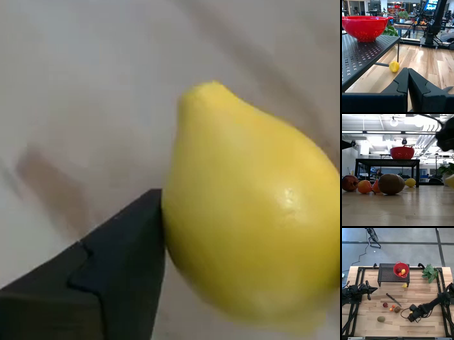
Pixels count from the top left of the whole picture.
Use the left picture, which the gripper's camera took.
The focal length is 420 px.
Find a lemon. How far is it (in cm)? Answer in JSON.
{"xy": [254, 222], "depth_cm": 8.3}
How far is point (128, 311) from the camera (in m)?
0.071
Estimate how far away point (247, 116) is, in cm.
9.5
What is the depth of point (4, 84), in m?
0.145
